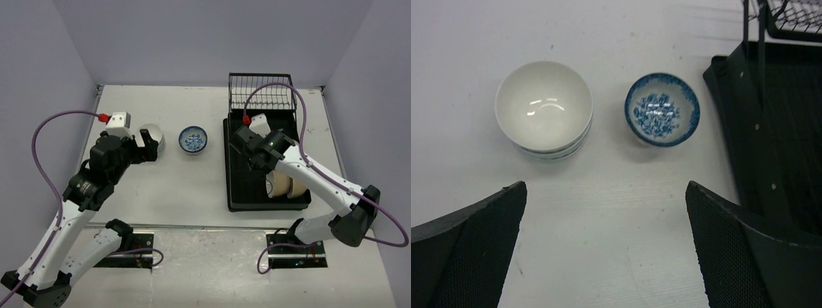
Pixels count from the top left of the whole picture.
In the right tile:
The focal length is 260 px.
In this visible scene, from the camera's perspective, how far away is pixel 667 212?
42.8 cm

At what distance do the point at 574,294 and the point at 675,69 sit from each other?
433 mm

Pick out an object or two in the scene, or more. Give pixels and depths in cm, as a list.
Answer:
- table stand stacked white bowls (544, 106): 32.7 cm
- blue-and-white bowl (662, 109): 44.6 cm

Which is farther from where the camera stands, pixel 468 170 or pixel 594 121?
pixel 594 121

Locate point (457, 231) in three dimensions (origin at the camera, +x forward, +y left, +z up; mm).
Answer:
(84, 52, -25)

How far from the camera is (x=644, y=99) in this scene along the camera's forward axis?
439 millimetres

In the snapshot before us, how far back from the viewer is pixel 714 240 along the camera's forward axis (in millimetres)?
107

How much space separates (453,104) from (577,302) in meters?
0.353

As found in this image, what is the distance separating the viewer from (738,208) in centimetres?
10.3

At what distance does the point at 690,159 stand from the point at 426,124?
42.9cm

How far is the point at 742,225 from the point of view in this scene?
3.43 inches

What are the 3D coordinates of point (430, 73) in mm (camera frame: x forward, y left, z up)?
(415, 296, 128)

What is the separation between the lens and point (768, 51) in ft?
1.587

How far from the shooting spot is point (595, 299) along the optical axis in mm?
368

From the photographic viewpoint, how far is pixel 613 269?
38.5cm

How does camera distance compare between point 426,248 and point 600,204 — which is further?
point 600,204

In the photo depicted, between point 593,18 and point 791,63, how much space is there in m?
0.413

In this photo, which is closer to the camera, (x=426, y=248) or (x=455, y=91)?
(x=426, y=248)
